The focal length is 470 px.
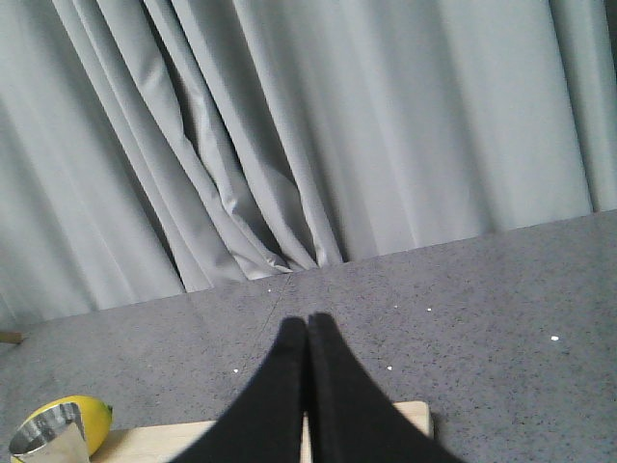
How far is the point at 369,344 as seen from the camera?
20.16 inches

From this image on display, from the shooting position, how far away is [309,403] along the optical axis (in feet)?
0.275

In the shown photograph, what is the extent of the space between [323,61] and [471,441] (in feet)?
1.617

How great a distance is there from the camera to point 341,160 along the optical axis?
69.8 centimetres

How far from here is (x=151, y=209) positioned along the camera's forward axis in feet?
2.610

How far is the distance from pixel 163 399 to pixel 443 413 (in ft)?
1.047

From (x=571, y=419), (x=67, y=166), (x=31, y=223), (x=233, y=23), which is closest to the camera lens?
(x=571, y=419)

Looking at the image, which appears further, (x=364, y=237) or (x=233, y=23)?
(x=364, y=237)

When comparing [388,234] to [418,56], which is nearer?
[418,56]

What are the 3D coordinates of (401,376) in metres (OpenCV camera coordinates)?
(0.085, 0.147, 0.450)

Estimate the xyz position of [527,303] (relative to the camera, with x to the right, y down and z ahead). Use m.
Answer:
(0.222, 0.084, 0.490)

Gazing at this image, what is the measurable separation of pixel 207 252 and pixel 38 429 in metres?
0.376

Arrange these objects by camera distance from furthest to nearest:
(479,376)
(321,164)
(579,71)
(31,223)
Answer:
(31,223)
(321,164)
(579,71)
(479,376)

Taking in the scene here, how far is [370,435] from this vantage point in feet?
0.207

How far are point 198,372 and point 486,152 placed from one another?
1.513ft

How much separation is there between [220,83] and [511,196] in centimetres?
41.9

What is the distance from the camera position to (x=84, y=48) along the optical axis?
0.667 m

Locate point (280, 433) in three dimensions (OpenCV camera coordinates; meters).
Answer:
(-0.004, 0.029, 0.064)

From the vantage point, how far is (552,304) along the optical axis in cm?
47.5

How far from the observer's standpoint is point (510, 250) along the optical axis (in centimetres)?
59.7

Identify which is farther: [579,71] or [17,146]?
[17,146]

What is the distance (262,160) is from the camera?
67.2 centimetres

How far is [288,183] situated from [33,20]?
0.431 metres
